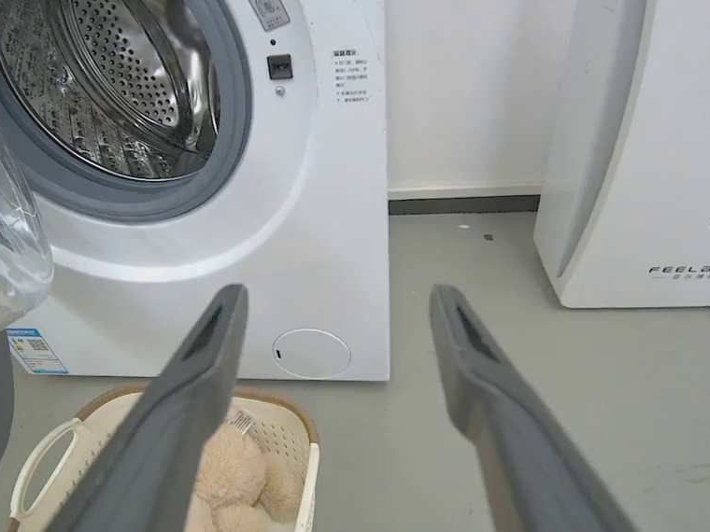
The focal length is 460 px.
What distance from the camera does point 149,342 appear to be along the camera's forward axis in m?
0.664

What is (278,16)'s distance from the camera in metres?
0.404

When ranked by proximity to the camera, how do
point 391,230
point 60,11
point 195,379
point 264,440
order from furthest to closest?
point 391,230 → point 60,11 → point 264,440 → point 195,379

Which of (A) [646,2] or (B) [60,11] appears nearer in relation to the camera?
(A) [646,2]

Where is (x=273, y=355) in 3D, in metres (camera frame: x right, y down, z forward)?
(-0.121, 0.130, 0.666)

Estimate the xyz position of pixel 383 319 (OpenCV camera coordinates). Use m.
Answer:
(0.037, 0.070, 0.610)

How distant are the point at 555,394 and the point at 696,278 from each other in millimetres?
301

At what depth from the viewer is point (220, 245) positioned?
0.562 m

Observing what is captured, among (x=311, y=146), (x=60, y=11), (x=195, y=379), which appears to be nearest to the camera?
(x=195, y=379)

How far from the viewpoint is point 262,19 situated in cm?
40.6

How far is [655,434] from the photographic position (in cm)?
63.1

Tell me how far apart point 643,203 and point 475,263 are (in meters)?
0.344

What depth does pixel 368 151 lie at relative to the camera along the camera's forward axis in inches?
18.11

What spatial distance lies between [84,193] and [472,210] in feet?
2.653

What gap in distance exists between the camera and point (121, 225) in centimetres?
55.7

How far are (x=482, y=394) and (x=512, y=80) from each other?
3.079 feet

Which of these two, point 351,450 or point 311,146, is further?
point 351,450

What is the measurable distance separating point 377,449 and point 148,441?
24.30 inches

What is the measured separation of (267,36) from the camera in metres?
0.416

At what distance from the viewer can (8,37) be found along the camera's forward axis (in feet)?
1.740

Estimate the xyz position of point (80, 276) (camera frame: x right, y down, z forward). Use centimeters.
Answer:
(-36.6, 1.4, 58.7)

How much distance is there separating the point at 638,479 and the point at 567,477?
2.158 ft

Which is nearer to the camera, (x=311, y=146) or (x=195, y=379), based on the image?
(x=195, y=379)
